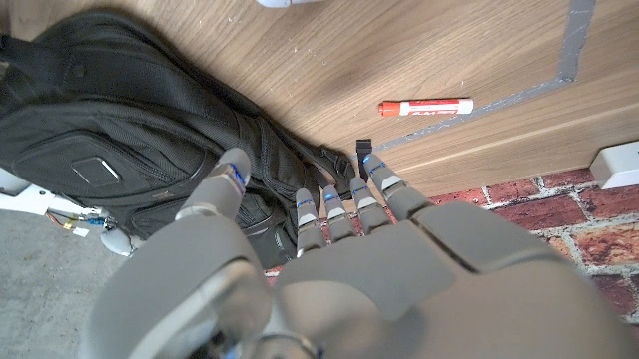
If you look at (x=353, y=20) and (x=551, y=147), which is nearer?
(x=353, y=20)

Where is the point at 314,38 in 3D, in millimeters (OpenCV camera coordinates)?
(0, -150, 246)

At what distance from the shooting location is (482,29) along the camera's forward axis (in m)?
0.227

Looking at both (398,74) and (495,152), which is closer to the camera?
(398,74)

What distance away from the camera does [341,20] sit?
22.9 cm

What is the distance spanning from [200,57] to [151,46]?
4.9 centimetres

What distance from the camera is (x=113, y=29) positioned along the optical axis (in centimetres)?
22.6

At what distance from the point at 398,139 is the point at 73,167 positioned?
0.438 metres

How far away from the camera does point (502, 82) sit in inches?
10.94

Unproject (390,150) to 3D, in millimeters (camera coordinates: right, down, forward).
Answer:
(144, -61, 416)

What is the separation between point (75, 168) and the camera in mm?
243

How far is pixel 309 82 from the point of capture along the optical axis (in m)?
0.297

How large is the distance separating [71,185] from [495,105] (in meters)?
0.554

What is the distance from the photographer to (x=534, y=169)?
44.4 centimetres

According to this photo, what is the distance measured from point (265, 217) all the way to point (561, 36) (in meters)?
0.406

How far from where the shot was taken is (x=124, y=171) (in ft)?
0.805

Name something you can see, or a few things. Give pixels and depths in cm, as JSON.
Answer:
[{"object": "pen", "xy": [424, 106], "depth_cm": 30.3}]

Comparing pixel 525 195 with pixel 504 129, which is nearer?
pixel 504 129
